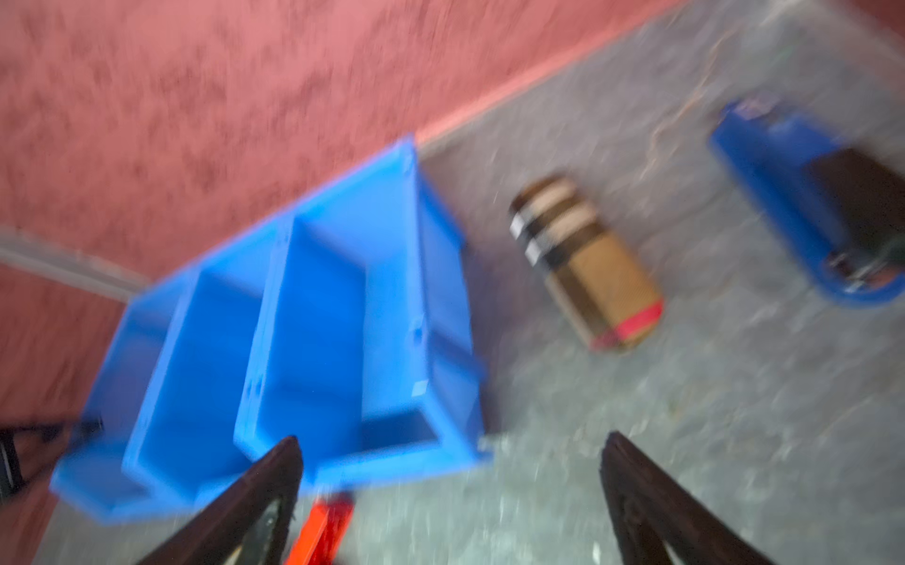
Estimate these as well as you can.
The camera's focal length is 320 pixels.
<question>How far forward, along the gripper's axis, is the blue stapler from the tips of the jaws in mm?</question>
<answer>152 mm</answer>
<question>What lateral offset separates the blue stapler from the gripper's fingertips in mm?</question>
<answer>right by 216 mm</answer>
